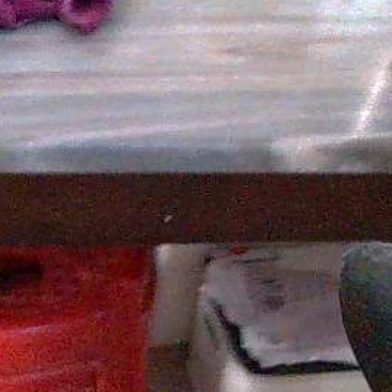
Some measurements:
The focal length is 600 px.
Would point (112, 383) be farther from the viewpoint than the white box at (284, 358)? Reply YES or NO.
NO
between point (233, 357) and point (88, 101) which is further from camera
point (233, 357)
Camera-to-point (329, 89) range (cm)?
roughly 37.1 centimetres
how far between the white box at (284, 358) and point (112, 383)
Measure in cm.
roughly 31.8 centimetres
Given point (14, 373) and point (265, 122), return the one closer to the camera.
point (265, 122)
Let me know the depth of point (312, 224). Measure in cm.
roughly 34.7 centimetres
